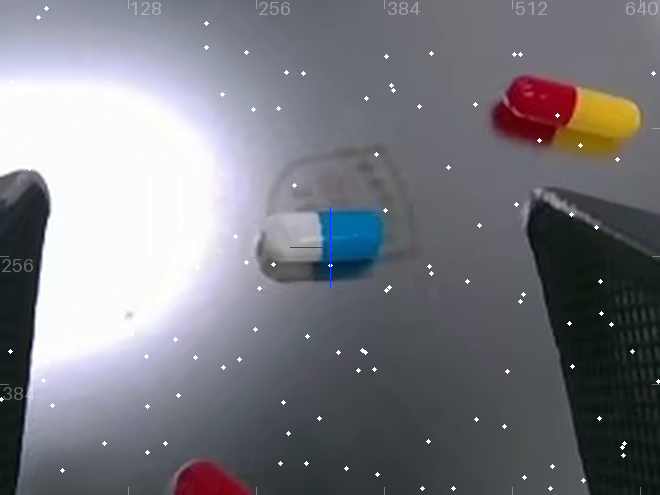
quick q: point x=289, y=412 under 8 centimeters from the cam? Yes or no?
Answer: no
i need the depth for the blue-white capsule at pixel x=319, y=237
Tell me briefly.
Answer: It's about 15.4 centimeters away.
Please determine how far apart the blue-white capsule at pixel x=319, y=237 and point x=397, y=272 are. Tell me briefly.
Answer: The distance is about 1.4 centimeters.
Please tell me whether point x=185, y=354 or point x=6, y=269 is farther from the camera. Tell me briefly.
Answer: Farther: point x=185, y=354
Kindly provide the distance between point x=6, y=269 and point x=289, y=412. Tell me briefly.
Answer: The distance is about 6.8 centimeters.
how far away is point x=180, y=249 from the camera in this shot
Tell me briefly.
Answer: About 15.2 centimeters.
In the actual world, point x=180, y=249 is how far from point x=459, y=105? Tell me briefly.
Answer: They're about 5.8 centimeters apart.
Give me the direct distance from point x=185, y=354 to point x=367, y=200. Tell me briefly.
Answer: roughly 4.0 centimeters
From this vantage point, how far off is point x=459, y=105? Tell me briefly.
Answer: It's roughly 17.5 centimeters from the lens.
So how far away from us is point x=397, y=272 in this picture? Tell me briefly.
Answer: It's about 15.9 centimeters away.
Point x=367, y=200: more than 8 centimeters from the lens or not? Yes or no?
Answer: yes
